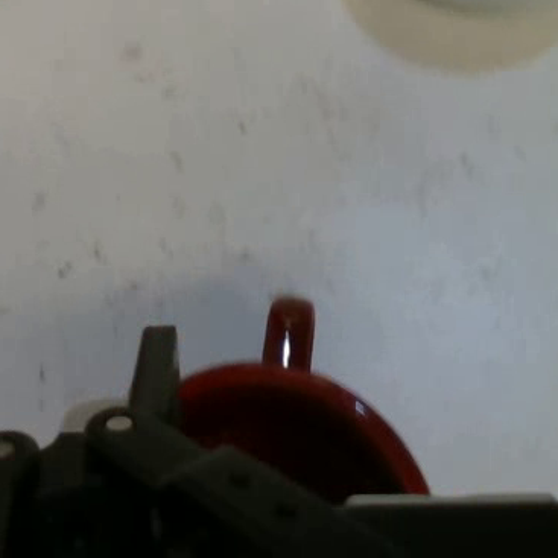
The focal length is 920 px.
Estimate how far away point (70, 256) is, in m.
0.372
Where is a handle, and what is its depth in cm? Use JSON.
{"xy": [289, 338], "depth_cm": 33.9}
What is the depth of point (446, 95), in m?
0.372
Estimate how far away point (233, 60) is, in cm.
39.1
